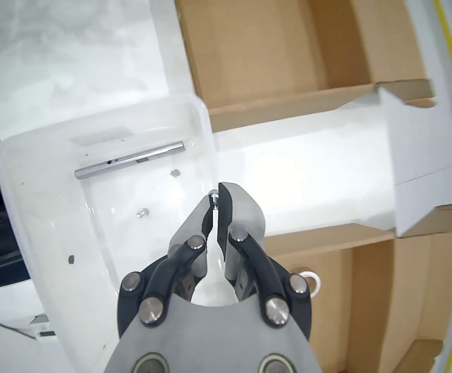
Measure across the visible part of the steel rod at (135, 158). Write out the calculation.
Real size ≈ 15.7 cm
Edges: (74, 175), (184, 145)
Size in pixels = √((184 − 74)² + (175 − 145)²) = 114 px
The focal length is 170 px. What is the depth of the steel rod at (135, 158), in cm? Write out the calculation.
Depth = focal length × real size ÷ size in pixels = 170 × 15.7 ÷ 114 = 23.4 cm
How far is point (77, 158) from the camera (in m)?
0.228
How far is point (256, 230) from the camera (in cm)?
9.5
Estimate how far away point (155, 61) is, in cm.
23.5
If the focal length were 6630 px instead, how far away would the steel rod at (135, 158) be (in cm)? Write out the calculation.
Depth = focal length × real size ÷ size in pixels = 6630 × 15.7 ÷ 114 = 913.1 cm
